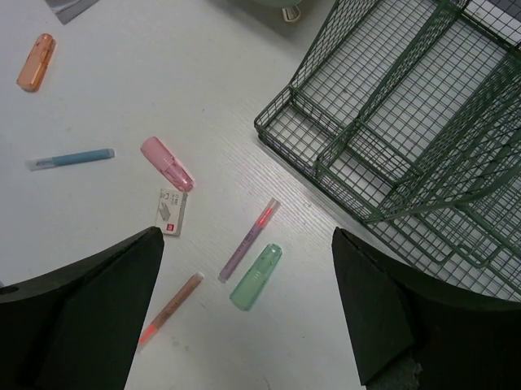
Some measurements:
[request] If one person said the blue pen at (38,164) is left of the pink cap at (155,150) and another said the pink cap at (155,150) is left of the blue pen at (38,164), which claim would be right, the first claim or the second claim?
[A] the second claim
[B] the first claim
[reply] [B] the first claim
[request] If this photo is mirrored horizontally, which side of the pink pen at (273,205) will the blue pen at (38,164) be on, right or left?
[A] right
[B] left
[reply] [A] right
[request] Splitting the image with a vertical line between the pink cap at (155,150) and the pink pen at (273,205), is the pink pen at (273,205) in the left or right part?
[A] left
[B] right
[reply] [B] right
